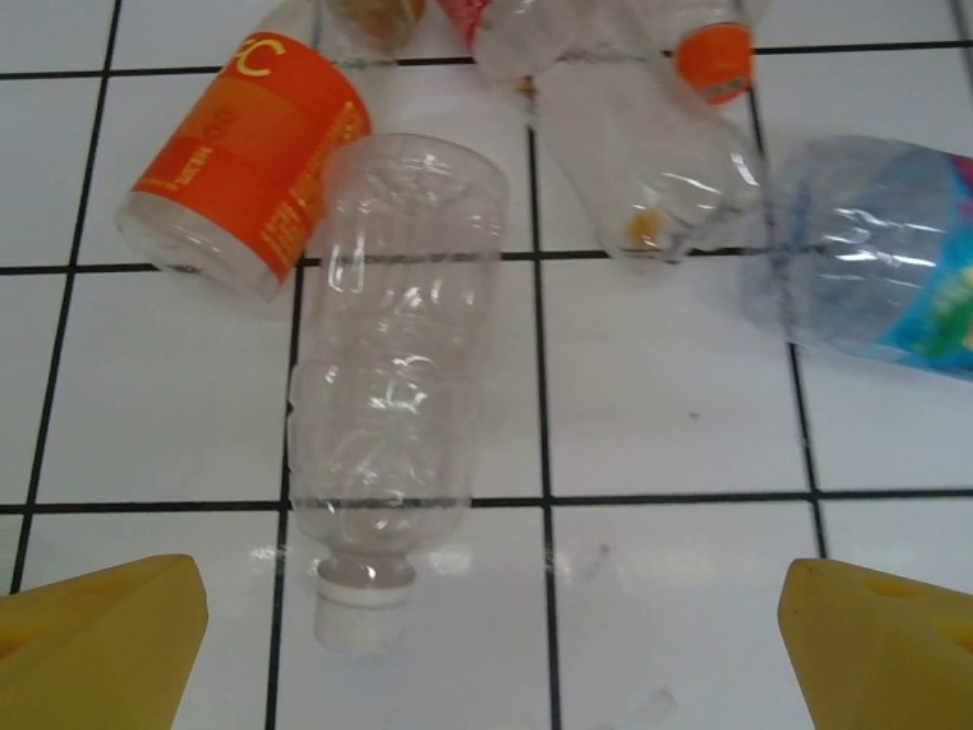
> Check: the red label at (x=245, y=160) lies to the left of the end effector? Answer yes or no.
yes
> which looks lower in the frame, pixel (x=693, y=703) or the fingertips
pixel (x=693, y=703)
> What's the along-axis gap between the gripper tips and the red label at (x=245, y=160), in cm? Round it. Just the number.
14
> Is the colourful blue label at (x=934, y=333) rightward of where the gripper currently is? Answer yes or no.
yes
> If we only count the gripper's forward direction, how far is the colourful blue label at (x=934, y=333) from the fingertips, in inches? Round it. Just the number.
4
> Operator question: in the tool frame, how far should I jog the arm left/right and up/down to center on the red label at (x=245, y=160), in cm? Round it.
8 left, 5 up
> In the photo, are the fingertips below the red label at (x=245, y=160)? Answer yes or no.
yes
